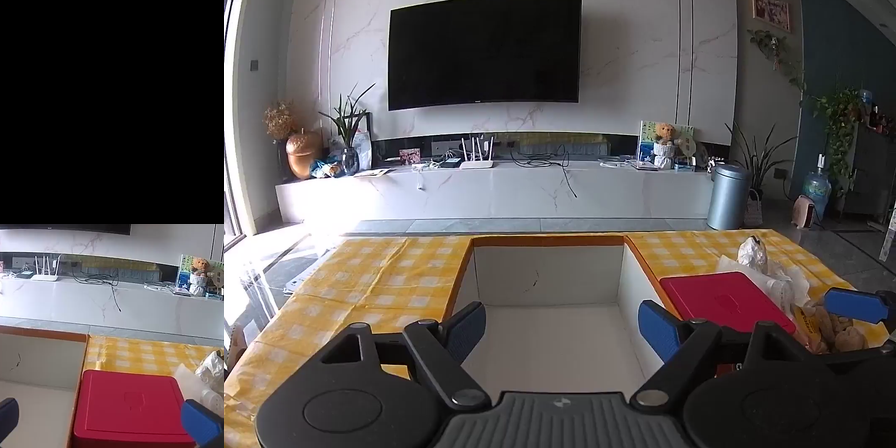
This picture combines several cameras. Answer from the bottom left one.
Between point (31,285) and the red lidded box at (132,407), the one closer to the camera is the red lidded box at (132,407).
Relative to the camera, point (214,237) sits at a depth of 181 centimetres.
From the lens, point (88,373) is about 30 centimetres away.
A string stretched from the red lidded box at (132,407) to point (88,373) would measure 7 centimetres.
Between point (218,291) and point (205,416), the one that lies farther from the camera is point (218,291).
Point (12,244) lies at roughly 186 centimetres from the camera.
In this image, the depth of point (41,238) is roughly 184 centimetres.
